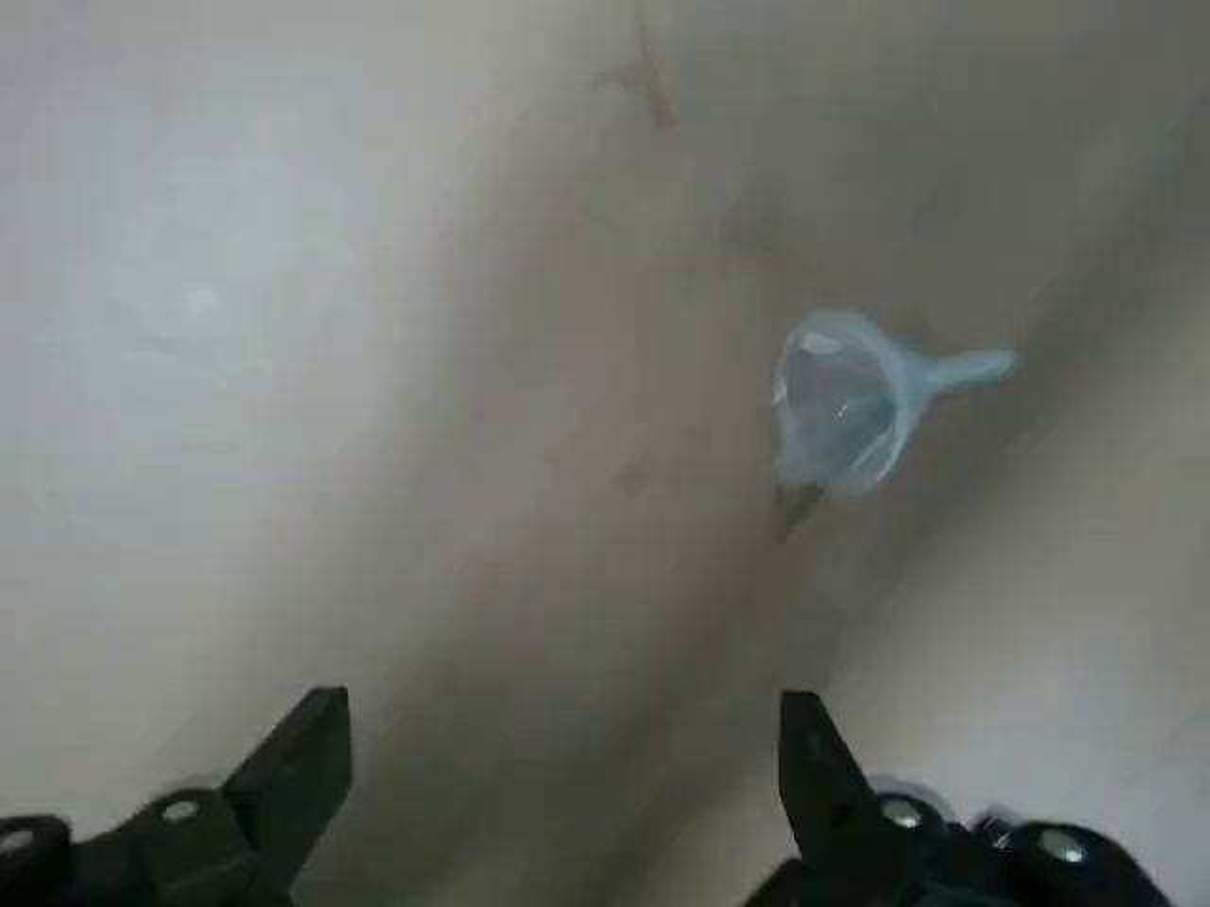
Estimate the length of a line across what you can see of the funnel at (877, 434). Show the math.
True size ≈ 8.6 cm
Edges: (864, 490), (899, 346)
Apparent size = √((899 - 864)² + (490 - 346)²) = 148 px
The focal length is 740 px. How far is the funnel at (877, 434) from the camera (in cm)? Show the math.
Depth = focal length × true size / apparent size = 740 × 8.6 / 148 = 43.0 cm
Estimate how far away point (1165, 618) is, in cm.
50.8
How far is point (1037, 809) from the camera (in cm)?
57.2
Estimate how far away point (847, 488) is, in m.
0.435
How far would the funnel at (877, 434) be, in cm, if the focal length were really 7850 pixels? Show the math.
Depth = focal length × true size / apparent size = 7850 × 8.6 / 148 = 456.1 cm
